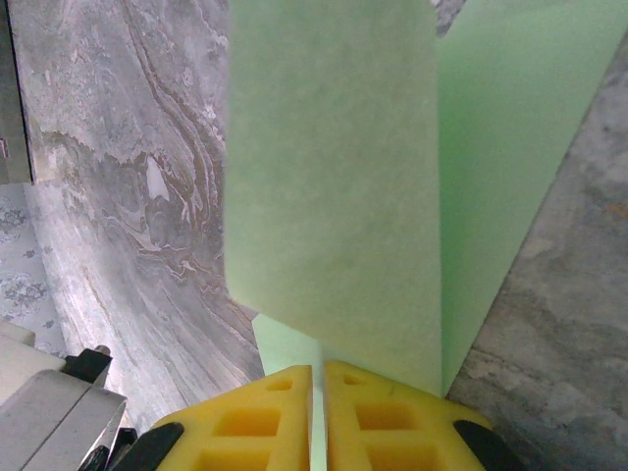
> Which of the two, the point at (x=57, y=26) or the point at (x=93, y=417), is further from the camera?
the point at (x=57, y=26)
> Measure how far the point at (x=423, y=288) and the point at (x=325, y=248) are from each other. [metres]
approx. 0.022 m
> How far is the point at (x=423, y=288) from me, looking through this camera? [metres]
approx. 0.068 m
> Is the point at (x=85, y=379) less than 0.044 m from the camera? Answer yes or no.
no
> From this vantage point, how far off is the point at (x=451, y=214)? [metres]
approx. 0.062 m
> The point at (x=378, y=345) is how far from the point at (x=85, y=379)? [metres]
approx. 0.082 m
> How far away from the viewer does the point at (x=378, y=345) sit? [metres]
approx. 0.078 m
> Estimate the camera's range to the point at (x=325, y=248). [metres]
approx. 0.080 m
